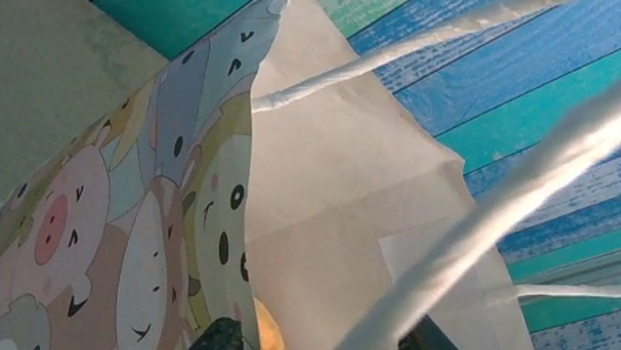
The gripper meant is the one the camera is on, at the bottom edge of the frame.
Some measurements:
Q: gripper pushed 9.5 cm where it points... still short of the bag near x=187, y=208? Return JSON.
A: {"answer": false}
Q: On which side, left or right, of the fingers is the bag near x=187, y=208? Return JSON.
A: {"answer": "left"}
